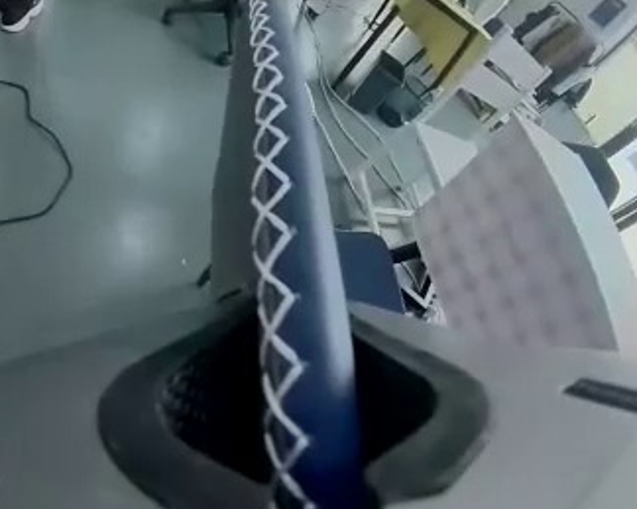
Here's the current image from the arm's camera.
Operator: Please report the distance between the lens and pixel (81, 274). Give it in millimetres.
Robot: ~672 millimetres
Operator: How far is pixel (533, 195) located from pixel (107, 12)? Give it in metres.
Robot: ~1.756 metres
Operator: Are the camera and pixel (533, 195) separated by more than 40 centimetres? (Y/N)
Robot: Y
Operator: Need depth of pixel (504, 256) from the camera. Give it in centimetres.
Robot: ~61.7 centimetres
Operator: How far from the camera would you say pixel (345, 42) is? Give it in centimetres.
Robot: ~181.8 centimetres
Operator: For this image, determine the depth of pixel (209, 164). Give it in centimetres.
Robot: ~96.8 centimetres
